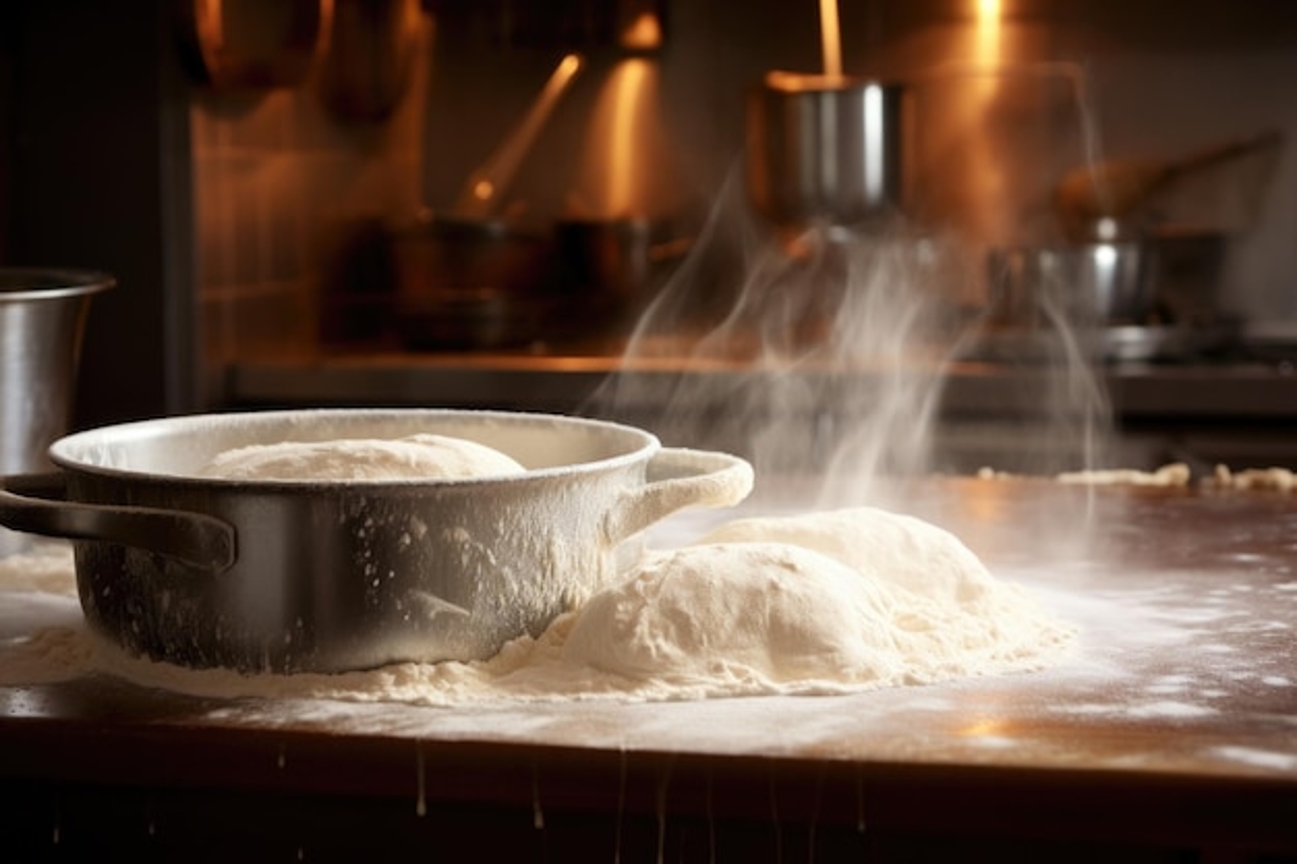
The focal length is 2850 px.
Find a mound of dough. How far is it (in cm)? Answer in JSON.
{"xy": [813, 612], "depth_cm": 135.8}
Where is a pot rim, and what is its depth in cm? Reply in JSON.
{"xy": [315, 417], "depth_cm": 153.0}
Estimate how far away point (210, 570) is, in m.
1.349
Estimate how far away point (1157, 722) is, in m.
1.298
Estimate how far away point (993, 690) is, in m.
1.339
